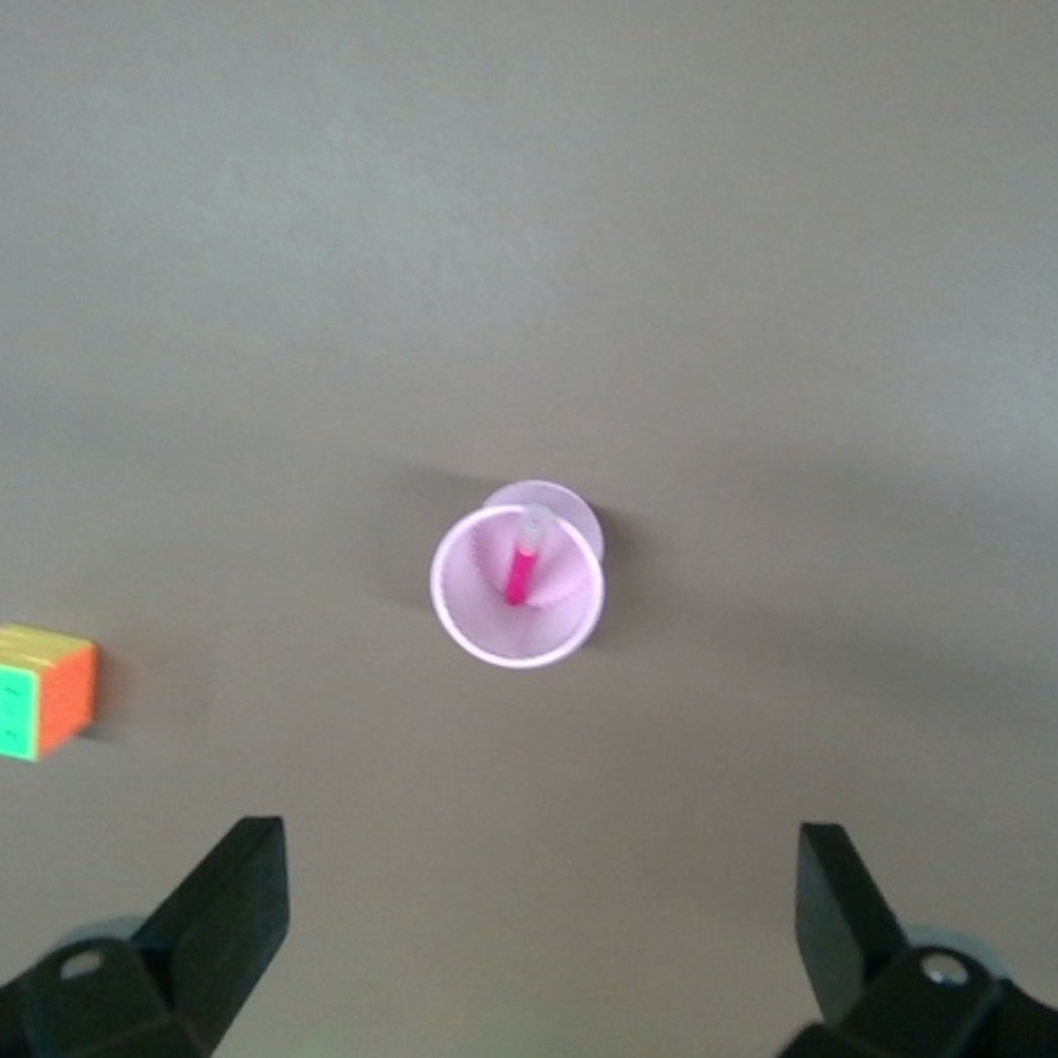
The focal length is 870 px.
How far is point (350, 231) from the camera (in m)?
0.512
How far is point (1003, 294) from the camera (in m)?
0.508
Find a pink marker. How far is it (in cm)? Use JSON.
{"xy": [523, 561], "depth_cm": 48.0}
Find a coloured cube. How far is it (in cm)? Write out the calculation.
Location: (16, 691)
Edge pixels: (8, 756), (23, 625)
Size in pixels = √((23 − 8)² + (756 − 625)²) = 132 px
Real size ≈ 8.6 cm
Distance from the camera = focal length × real size / size in pixels = 870 × 8.6 / 132 = 56.7 cm
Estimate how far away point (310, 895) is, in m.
0.615
